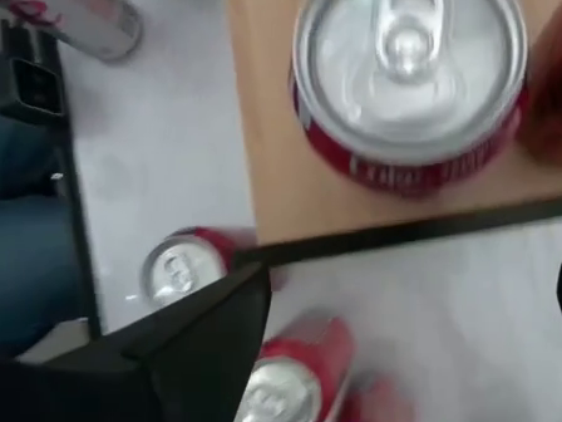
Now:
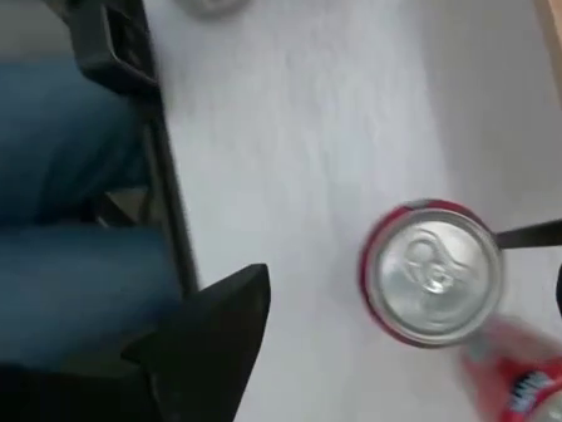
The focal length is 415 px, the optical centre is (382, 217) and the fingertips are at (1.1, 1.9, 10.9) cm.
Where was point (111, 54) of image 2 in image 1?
[16, 100]
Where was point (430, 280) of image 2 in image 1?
[180, 281]
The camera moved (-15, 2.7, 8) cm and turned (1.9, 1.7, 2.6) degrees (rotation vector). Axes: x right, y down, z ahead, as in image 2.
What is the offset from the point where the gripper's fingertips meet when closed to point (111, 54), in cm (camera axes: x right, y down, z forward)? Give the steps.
Match in image 1: (16, 100)
Lens distortion: small
Without the rotation = (16, 100) rotated by (-1.9, -1.7, -2.6) degrees = (-8, 129)
Parallax in x = -8 - 111 = -119 px
Pixels from centre = -8 - 382 = -390 px
Depth = (focal length * move right - pixels from centre * move ahead) / parallax = (415 * (-15) - (-390) * 8) / (-119) = (-6225 - (-3120)) / (-119) = -3105 / (-119) = 26.1 cm
Right of the camera: about -17.3 cm
Down from the camera: about -10.4 cm
Offset = (right, down, depth) - fingertips = (-17.3, -10.4, 26.1) - (1.1, 1.9, 10.9) = (-18.4, -12.3, 15.2) cm
Would closing now pinch that exact spot? no
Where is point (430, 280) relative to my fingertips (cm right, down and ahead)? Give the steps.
Match in image 1: (180, 281)
Lens distortion: small
Without the rotation = (180, 281) rotated by (-1.9, -1.7, -2.6) degrees = (167, 306)
Parallax in x = 167 - 430 = -263 px
Pixels from centre = 167 - 382 = -215 px
Depth = (focal length * move right - pixels from centre * move ahead) / parallax = (415 * (-15) - (-215) * 8) / (-263) = (-6225 - (-1720)) / (-263) = -4505 / (-263) = 17.1 cm
Right of the camera = (x - centre x) * depth / focal length = (430 - 382) * 17.1 / 415 = 2.0 cm
Down from the camera = (y - centre y) * depth / focal length = (280 - 217) * 17.1 / 415 = 2.6 cm
Offset = (right, down, depth) - fingertips = (2.0, 2.6, 17.1) - (1.1, 1.9, 10.9) = (0.9, 0.7, 6.2) cm
Would closing now pinch that exact spot? no
